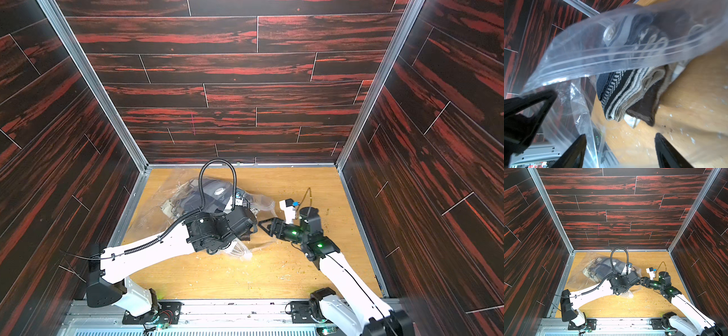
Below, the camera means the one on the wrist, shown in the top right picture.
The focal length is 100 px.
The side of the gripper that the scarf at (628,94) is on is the right.
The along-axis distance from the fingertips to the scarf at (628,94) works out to 131 mm.
